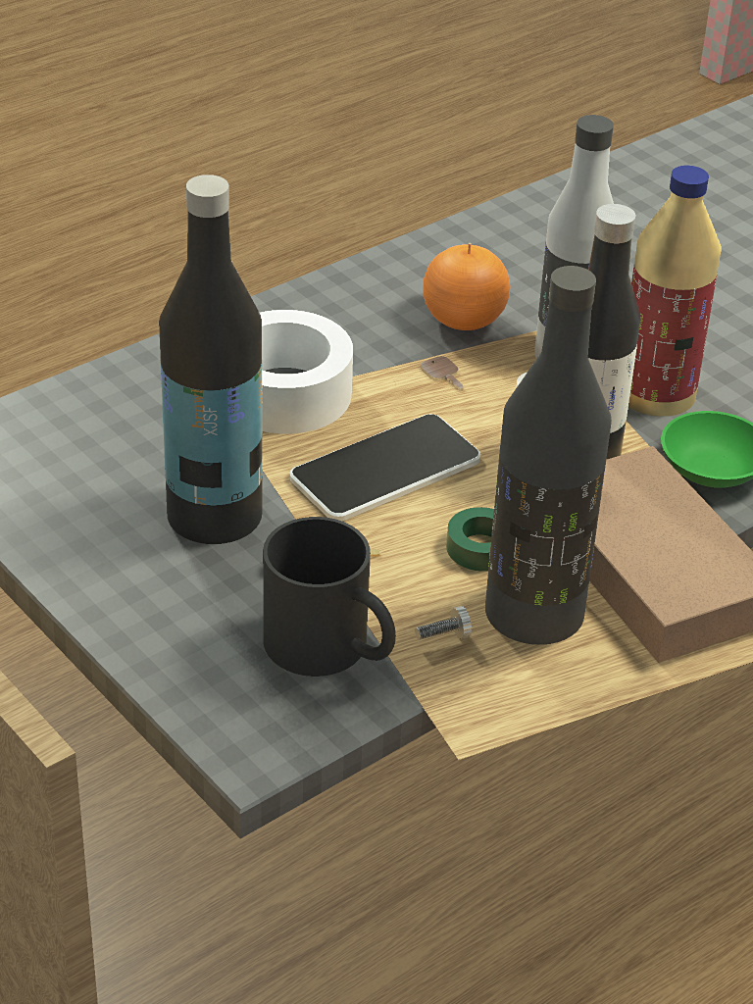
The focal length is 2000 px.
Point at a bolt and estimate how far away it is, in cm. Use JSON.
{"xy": [447, 626], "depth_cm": 148.2}
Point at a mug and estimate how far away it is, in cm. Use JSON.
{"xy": [320, 613], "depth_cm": 141.8}
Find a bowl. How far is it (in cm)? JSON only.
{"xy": [710, 448], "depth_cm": 167.6}
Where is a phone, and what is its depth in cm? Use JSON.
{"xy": [384, 467], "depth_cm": 163.5}
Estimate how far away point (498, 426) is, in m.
1.697
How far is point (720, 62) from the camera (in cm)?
366.2
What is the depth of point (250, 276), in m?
3.142
